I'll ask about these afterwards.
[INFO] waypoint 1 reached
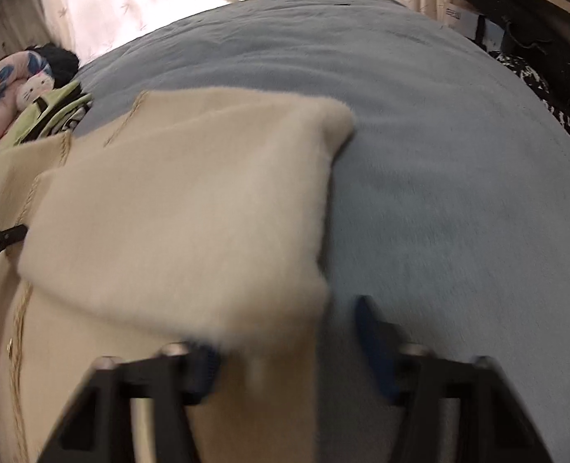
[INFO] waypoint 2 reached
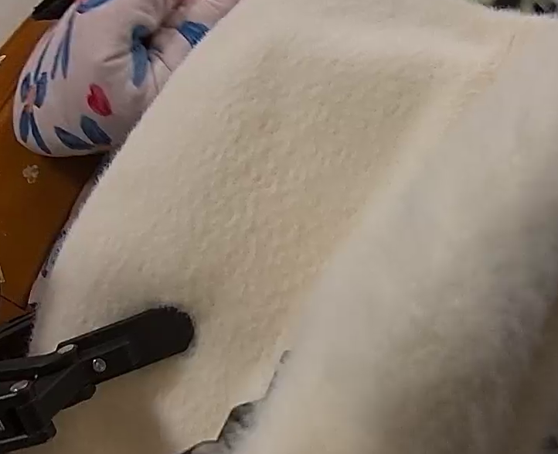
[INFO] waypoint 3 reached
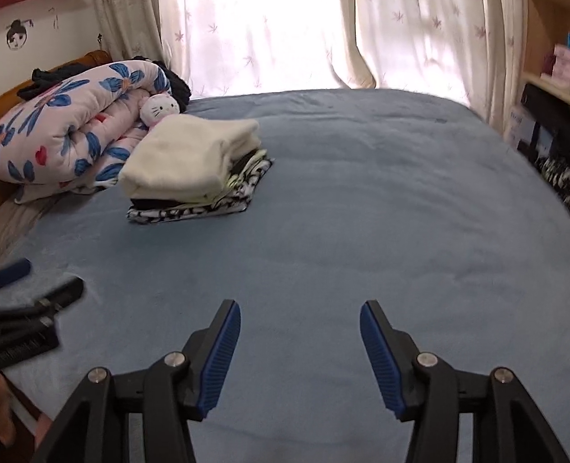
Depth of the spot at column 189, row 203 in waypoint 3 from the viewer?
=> around 57.7 cm
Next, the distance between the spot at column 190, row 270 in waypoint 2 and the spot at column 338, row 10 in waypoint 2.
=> around 11.9 cm
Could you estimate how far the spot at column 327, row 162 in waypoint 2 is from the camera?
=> around 15.6 cm
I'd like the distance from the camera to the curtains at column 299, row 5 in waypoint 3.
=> around 98.4 cm
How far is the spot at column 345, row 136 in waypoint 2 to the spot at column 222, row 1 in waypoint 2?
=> around 70.7 cm
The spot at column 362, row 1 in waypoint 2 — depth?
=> around 17.9 cm
